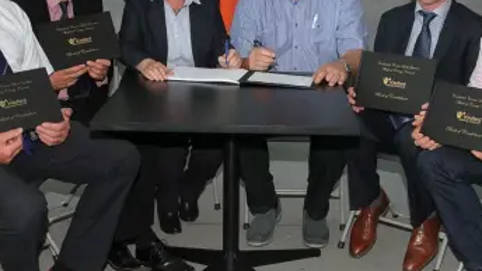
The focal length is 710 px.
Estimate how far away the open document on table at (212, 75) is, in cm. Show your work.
Edge pixels: (169, 74), (245, 76)
True span ~ 33.0 cm
Apparent span = sqrt((245 - 169)**2 + (76 - 74)**2) = 76 px
Depth = focal length * true span / apparent span = 710 * 33.0 / 76 = 308.3 cm
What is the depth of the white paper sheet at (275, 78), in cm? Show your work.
Edge pixels: (248, 76), (312, 81)
True span ~ 27.4 cm
Apparent span = sqrt((312 - 248)**2 + (81 - 76)**2) = 64 px
Depth = focal length * true span / apparent span = 710 * 27.4 / 64 = 304.0 cm
